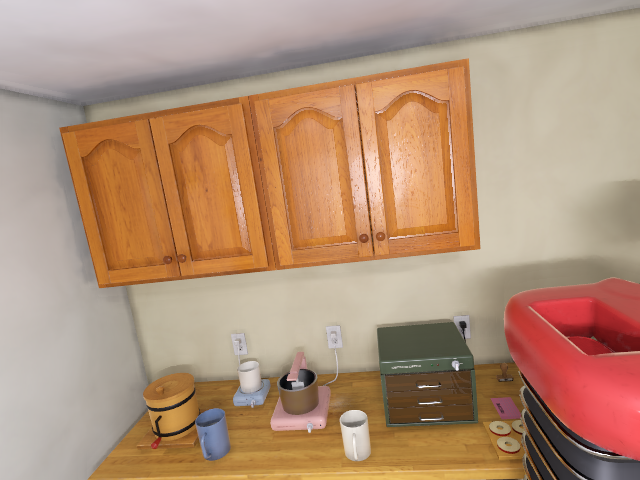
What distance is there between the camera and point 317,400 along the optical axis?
151.4 centimetres

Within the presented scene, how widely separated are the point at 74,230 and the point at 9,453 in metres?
0.826

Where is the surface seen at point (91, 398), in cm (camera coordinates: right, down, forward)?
(-96.4, 66.9, 160.0)

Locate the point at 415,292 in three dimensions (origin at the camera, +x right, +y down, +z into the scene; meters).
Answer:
(0.436, 0.240, 1.730)

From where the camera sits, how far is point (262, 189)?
1.415 meters

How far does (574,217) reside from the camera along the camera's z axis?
159.0 cm

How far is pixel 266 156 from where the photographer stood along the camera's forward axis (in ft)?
4.490

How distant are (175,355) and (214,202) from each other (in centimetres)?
95.6

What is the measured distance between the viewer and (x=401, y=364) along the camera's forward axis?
1.357 meters

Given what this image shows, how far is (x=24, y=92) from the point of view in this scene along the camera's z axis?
1.428m

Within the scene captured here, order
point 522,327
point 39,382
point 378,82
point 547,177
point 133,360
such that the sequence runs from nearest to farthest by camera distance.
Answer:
point 522,327, point 378,82, point 39,382, point 547,177, point 133,360

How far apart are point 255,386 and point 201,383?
1.331 feet

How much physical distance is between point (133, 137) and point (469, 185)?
123.0 centimetres

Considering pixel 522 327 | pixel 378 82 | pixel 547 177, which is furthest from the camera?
pixel 547 177

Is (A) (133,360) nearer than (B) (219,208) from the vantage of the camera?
No

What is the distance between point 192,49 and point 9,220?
87.3 cm

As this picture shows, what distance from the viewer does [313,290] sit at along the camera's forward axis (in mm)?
1785

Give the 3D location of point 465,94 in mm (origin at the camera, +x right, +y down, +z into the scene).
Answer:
(481, -481, 1255)

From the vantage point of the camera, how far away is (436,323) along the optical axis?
161.0cm

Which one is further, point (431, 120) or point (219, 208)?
point (219, 208)

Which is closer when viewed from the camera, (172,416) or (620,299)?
(620,299)

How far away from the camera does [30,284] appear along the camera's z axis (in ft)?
4.520

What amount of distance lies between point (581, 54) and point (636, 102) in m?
0.288
